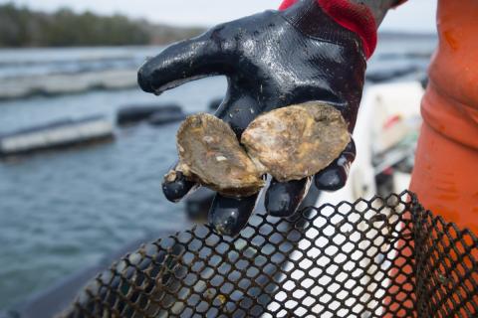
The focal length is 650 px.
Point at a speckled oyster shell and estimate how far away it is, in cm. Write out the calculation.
Location: (297, 140)
Edge pixels: (246, 149), (348, 130)
Apparent size = √((348 − 246)² + (149 − 130)²) = 104 px
Actual size ≈ 7.6 cm
Depth = focal length × actual size ÷ apparent size = 650 × 7.6 ÷ 104 = 47.5 cm
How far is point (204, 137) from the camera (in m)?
0.483
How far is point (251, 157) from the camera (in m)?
0.482
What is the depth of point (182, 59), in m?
0.494
